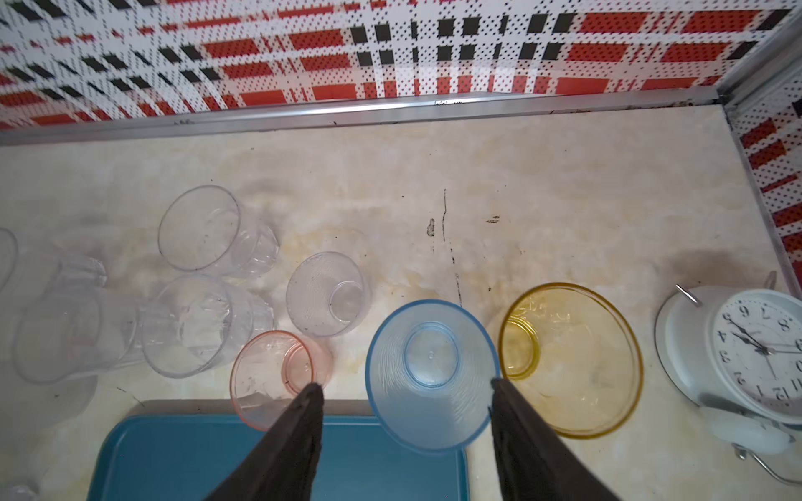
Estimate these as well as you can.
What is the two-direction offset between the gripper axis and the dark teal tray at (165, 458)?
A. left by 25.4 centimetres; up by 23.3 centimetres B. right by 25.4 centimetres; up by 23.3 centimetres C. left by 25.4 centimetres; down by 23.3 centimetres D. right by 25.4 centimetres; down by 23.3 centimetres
C. left by 25.4 centimetres; down by 23.3 centimetres
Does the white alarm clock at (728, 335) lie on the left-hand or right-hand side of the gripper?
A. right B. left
A. right
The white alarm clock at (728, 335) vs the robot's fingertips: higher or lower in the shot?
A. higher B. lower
A. higher
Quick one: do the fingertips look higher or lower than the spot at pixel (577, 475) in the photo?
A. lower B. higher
B. higher
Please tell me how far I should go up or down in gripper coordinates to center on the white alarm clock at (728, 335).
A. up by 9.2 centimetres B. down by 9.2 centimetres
B. down by 9.2 centimetres
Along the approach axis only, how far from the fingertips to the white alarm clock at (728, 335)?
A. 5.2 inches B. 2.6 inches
A. 5.2 inches
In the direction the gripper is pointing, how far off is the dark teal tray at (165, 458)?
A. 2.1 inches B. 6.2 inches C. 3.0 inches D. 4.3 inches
D. 4.3 inches
